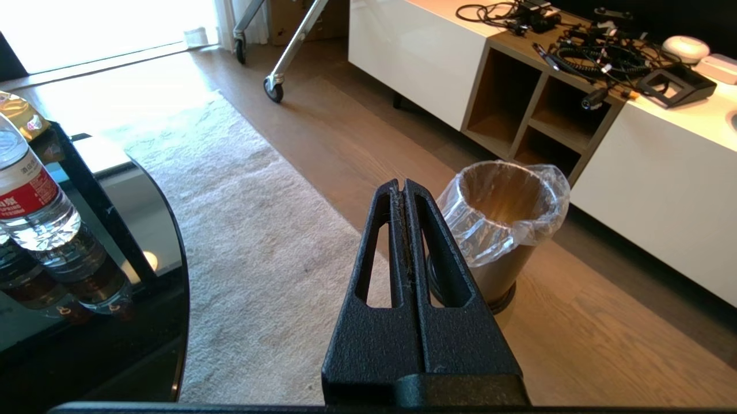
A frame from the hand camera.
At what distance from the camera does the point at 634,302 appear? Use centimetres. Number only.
94.5
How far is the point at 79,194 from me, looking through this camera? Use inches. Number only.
19.6
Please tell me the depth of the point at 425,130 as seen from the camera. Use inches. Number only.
56.2
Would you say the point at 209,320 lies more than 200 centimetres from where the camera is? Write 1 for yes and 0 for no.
0
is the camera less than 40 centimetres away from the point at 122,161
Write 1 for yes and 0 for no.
0
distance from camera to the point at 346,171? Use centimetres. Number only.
123.4
